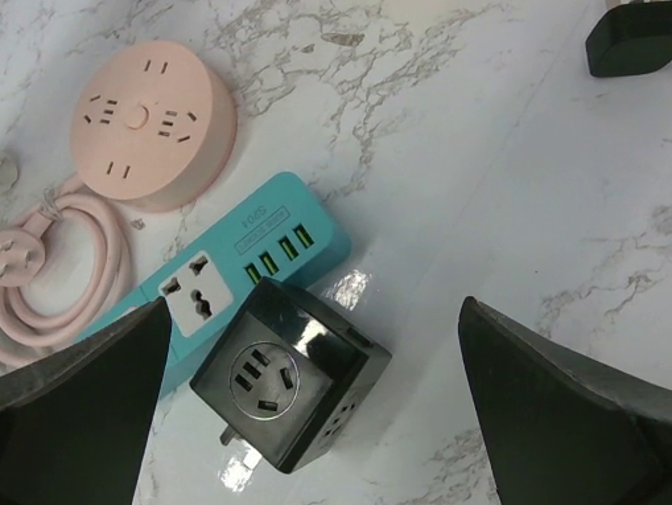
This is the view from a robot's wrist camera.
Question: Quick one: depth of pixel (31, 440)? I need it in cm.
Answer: Estimated at 7.9 cm.

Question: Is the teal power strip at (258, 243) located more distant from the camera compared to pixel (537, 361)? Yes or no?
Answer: Yes.

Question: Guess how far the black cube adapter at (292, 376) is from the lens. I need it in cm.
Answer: Roughly 20.9 cm from the viewpoint.

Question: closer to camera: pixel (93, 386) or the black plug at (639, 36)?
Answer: The nearer one is pixel (93, 386).

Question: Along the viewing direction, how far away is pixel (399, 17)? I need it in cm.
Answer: Close to 29.3 cm.

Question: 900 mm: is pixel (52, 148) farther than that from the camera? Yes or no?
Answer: No.

